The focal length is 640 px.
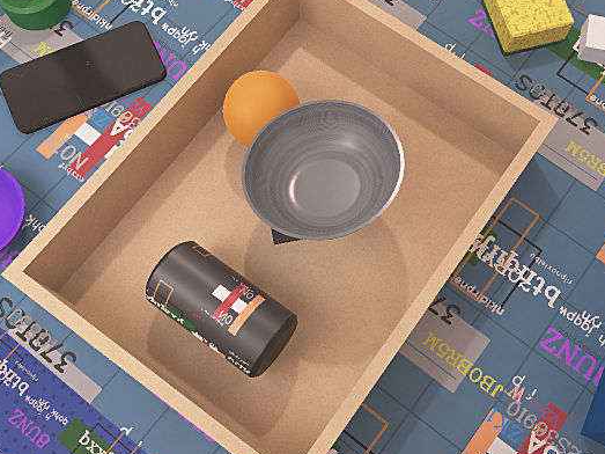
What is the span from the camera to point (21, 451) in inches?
47.91

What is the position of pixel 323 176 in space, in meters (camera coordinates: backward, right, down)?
(-0.583, 0.019, -0.045)

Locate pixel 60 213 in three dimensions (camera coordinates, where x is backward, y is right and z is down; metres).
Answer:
(-0.556, -0.204, -0.011)

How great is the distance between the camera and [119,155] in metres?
0.573

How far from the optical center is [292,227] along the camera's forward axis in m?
0.548

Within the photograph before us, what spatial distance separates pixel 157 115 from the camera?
58.5 cm

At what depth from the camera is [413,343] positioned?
1.909 feet

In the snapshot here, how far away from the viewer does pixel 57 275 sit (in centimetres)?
58.9

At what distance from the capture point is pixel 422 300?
51.9 cm

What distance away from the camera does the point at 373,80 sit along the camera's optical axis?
0.673 meters
